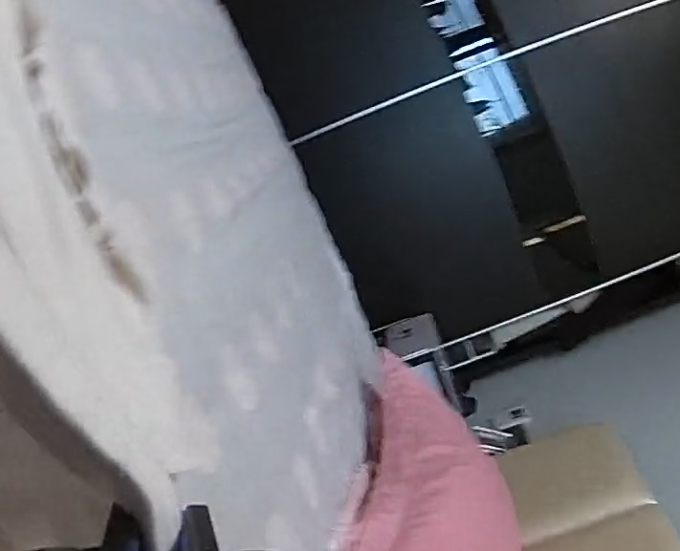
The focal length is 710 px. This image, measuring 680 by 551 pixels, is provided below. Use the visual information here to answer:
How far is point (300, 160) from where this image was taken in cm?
259.4

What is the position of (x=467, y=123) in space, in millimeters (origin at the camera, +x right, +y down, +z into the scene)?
(473, -547, 2543)

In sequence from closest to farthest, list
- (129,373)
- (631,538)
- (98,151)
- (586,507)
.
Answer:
(129,373) → (98,151) → (631,538) → (586,507)

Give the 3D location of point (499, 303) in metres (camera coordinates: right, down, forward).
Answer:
(0.604, 0.093, 2.661)

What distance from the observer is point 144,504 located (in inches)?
4.36

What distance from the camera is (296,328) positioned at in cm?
107.0

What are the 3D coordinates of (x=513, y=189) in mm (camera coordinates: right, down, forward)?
(642, -318, 2579)

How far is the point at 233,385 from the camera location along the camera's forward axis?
710 millimetres

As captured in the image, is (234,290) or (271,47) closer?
(234,290)

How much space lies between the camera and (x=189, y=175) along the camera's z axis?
2.712ft

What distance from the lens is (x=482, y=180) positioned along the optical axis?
257.9cm

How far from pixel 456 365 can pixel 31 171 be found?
2404mm

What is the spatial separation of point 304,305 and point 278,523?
516 mm

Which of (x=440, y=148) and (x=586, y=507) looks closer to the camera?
(x=586, y=507)

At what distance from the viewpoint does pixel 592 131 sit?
2.518m

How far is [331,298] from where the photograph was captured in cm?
144.5

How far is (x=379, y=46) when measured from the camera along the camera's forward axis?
8.246 feet

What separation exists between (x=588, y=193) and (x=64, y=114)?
7.655 feet

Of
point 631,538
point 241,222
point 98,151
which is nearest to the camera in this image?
point 98,151

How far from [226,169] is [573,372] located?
182.3 centimetres

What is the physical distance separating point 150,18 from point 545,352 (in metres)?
2.142

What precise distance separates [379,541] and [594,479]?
0.888m

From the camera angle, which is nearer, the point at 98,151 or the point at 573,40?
the point at 98,151
